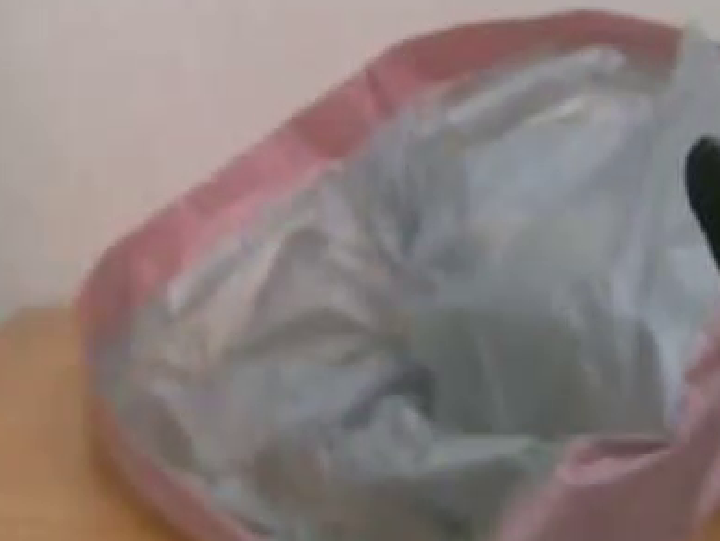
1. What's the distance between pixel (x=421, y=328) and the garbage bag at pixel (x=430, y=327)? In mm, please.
4 mm
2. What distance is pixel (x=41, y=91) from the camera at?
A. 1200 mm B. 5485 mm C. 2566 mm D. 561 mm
D.
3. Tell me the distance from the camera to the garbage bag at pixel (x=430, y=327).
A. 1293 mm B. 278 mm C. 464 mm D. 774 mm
B.
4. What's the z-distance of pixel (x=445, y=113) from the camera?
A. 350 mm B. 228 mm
A.
